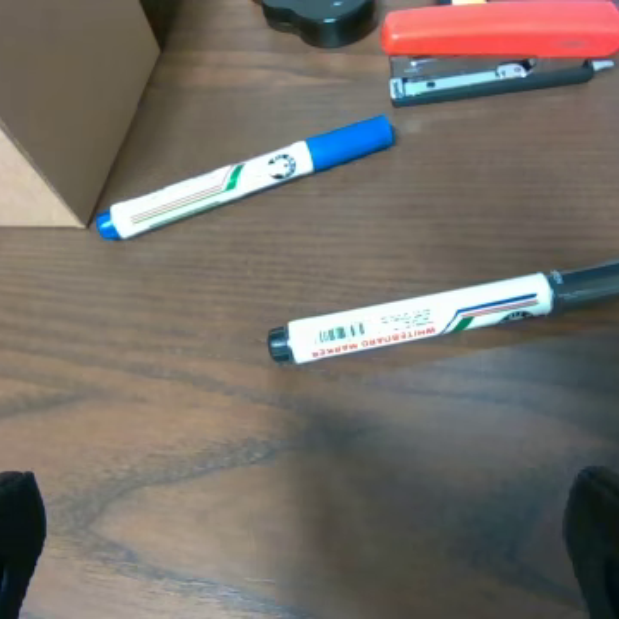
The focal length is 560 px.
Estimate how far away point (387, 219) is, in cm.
23.8
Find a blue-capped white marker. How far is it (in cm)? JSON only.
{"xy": [330, 148], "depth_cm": 24.8}
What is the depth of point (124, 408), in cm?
21.5
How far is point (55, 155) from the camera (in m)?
0.24
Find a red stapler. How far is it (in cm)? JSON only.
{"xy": [468, 50], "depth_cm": 24.2}
